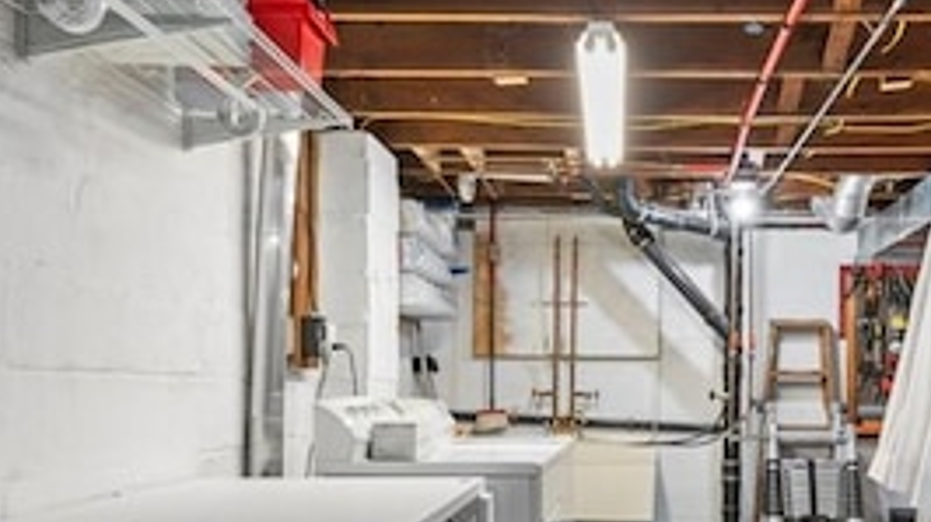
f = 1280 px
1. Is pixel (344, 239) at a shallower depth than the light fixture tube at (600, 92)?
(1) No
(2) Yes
(1)
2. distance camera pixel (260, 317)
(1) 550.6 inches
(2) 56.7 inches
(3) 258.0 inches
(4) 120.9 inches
(4)
